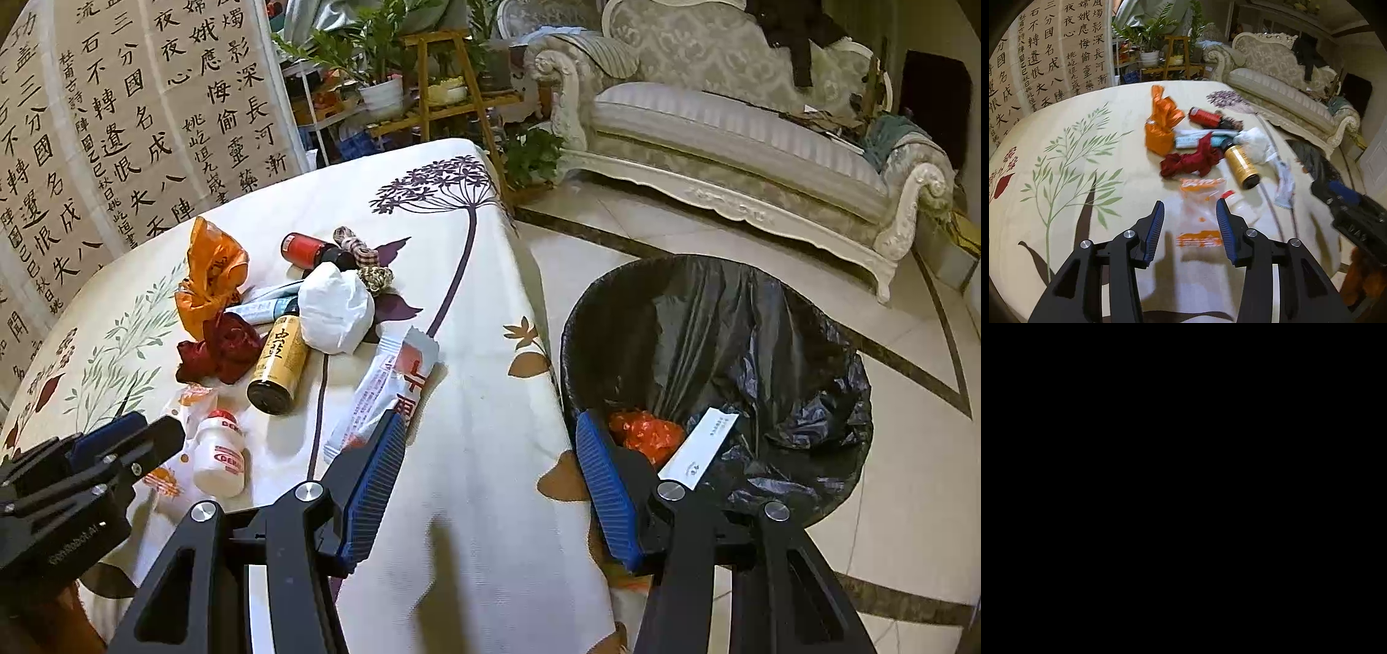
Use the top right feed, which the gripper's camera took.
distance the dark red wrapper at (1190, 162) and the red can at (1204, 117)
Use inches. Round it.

4

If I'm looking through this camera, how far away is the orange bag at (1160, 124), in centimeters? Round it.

18

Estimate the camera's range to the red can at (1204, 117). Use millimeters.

227

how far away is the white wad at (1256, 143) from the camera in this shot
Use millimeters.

172

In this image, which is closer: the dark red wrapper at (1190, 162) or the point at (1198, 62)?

dark red wrapper at (1190, 162)

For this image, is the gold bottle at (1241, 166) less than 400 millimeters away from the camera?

yes

